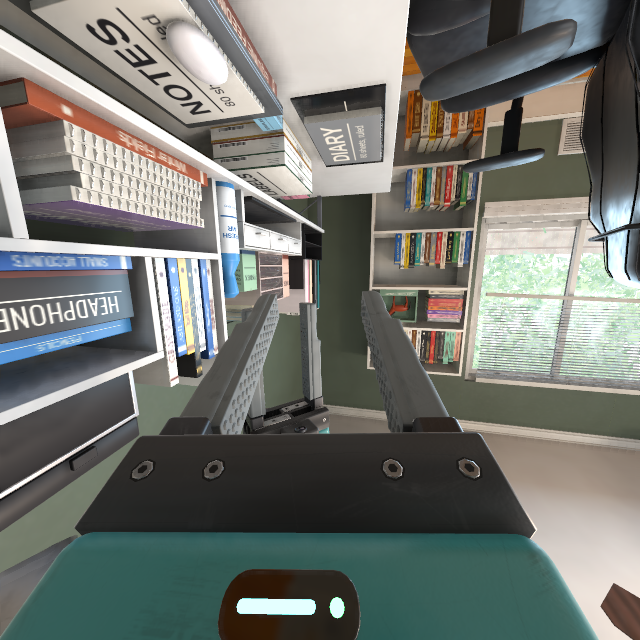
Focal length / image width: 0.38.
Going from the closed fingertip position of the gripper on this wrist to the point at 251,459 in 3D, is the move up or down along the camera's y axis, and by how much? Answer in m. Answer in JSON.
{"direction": "down", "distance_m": 0.040}

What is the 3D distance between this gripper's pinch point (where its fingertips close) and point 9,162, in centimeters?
32.3

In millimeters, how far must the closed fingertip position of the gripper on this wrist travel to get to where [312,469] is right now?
121

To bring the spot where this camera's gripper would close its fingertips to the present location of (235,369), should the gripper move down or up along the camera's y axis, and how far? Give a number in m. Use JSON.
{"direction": "down", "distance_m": 0.029}

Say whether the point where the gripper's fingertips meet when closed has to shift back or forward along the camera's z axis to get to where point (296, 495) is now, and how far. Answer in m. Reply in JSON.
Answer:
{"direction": "back", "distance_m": 0.118}

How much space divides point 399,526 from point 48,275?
405mm

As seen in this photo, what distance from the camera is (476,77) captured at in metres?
0.535

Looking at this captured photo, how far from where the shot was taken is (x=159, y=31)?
34.0 cm

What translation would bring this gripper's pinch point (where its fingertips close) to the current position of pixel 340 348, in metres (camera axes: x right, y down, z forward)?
(0.177, 0.255, 2.090)

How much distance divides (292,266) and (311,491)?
1107mm

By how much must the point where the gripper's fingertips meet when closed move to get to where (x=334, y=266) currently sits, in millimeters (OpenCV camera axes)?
(118, -424, 1965)

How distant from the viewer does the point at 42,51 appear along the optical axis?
46.2 cm

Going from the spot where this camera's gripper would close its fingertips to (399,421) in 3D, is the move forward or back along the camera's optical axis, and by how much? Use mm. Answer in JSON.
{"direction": "back", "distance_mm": 88}

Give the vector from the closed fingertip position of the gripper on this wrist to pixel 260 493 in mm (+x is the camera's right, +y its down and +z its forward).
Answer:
(-11, 43, -118)

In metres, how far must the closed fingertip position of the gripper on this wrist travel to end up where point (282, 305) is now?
1.037

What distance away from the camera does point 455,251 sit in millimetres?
1666

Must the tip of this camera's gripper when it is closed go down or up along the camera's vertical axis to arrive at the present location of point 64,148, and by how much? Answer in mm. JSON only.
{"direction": "up", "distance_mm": 172}

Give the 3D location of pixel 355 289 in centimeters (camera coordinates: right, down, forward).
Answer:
(28.8, -24.7, 213.0)

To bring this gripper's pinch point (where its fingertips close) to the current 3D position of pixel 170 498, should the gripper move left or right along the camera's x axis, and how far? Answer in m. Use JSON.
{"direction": "left", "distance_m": 0.028}

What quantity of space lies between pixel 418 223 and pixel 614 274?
133.0 centimetres
